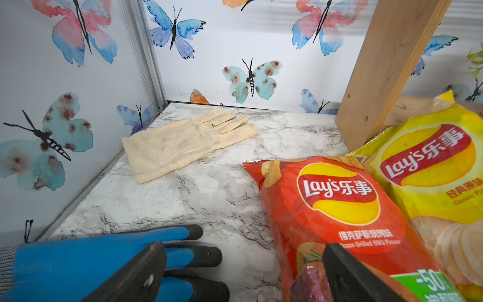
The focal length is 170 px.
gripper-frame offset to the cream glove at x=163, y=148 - Left: 5.8 inches, then down: 1.7 inches, then forward: 8.6 inches.
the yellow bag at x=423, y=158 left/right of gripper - Right.
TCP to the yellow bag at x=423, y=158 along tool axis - 4.0 inches.
